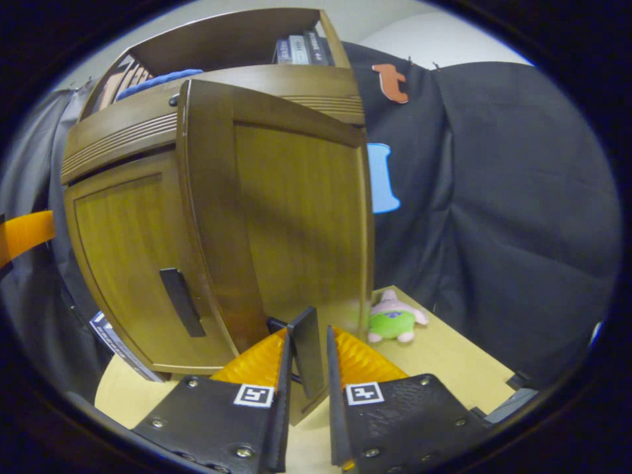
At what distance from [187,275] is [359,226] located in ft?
0.886

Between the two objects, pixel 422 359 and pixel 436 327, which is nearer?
pixel 422 359

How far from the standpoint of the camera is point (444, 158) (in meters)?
0.766

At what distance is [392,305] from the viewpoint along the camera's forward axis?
0.578 m

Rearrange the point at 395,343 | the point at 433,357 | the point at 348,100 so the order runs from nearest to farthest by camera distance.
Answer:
the point at 348,100, the point at 433,357, the point at 395,343

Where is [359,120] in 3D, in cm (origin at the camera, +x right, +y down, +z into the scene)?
(6.7, -19.7, 26.5)

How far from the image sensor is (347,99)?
256 mm

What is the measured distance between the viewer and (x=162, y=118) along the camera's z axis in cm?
18.6

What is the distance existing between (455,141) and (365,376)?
105.7 cm

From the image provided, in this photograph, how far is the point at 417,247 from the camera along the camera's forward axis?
2.910 ft

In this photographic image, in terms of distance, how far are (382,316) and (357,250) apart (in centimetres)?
33.1

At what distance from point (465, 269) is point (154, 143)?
1153 mm

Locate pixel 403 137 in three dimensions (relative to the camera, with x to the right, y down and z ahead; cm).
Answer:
(36.6, -46.8, 73.0)

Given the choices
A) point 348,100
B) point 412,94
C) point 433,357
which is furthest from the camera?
point 412,94

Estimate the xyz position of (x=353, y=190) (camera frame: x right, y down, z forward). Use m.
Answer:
(0.056, -0.078, 0.301)

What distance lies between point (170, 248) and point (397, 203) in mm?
774

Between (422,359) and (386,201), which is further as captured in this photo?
(386,201)

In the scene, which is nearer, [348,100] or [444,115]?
[348,100]

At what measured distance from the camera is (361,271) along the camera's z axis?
0.356 m

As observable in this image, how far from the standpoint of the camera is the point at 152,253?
0.230 meters

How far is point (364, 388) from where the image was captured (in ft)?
0.208

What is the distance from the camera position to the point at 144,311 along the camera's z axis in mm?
241

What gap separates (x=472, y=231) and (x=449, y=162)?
0.364m
